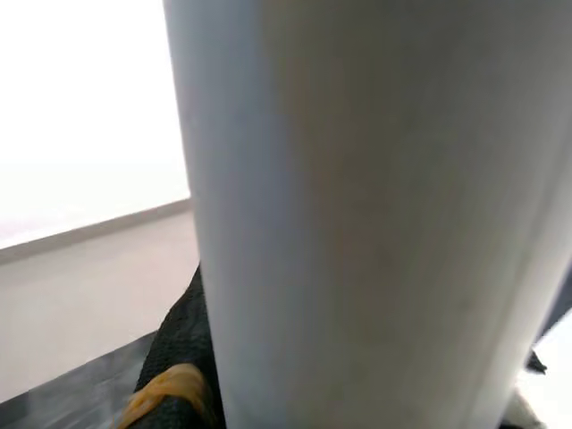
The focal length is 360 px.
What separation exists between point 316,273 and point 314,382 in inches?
0.85

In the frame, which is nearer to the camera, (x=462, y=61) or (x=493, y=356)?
(x=462, y=61)

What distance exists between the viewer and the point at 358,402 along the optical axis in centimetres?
6.1

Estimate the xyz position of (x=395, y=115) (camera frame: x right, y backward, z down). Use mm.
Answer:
(12, -42, -11)

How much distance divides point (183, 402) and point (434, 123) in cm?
6.0

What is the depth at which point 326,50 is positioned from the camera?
4.0 centimetres

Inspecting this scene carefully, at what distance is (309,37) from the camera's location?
4.0 centimetres

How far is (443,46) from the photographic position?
3.9 cm

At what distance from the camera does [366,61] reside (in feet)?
0.13

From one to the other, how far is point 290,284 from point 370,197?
1.8 centimetres

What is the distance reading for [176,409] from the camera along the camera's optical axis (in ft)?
0.20

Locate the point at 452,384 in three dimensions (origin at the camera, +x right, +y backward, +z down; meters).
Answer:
(0.027, -0.061, 0.029)

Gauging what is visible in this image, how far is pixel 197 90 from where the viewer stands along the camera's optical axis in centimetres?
4.9

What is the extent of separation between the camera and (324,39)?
0.04 m

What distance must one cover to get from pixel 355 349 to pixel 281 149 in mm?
33

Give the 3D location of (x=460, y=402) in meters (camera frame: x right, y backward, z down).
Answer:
(0.030, -0.063, 0.033)

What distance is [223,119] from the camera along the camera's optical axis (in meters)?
0.05
